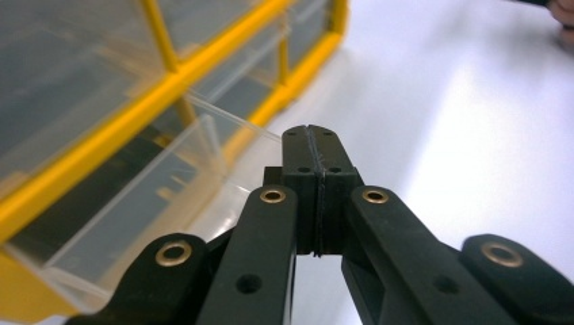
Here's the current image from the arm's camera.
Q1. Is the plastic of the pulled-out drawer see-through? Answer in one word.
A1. Yes

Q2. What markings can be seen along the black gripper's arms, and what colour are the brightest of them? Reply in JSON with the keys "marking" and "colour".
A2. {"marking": "round ring-shaped fittings with holes in the middle", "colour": "brassy gold"}

Q3. Estimate the real-world distance between the spot at 412,283 and the drawer at 136,209.
A3. 0.172 metres.

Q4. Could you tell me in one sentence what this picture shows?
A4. A black two-fingered gripper with its fingers together points over a pale, shiny surface, beside a yellow-framed cabinet of clear drawers, one of which is pulled open.

